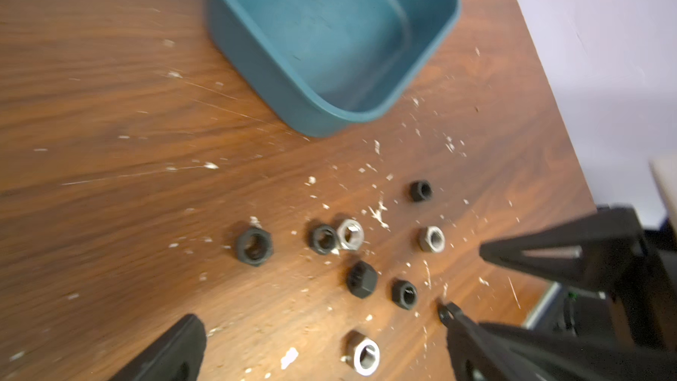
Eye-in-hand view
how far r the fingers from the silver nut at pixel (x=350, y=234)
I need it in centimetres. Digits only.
13.0

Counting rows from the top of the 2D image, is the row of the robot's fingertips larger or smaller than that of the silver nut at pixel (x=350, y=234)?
larger

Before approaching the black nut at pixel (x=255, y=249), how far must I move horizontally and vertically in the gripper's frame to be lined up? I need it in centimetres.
left by 4.9 / down by 4.0

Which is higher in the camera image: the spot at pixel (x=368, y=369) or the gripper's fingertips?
the gripper's fingertips

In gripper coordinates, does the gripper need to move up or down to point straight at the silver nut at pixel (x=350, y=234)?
down

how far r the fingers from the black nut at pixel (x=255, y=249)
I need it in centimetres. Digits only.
10.2

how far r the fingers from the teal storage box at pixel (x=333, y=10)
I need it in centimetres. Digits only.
27.2

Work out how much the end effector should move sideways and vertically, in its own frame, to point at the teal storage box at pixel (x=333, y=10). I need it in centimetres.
right by 1.2 / up by 11.2

